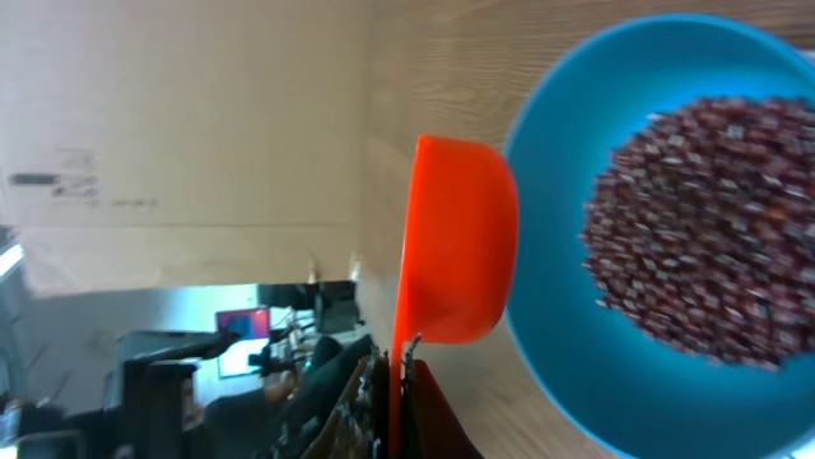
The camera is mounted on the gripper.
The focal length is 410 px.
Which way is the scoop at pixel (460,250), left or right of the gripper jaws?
right
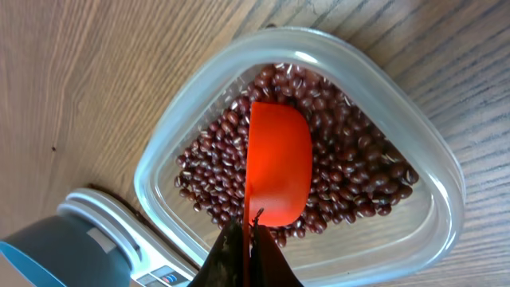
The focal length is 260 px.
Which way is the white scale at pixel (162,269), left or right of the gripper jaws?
left
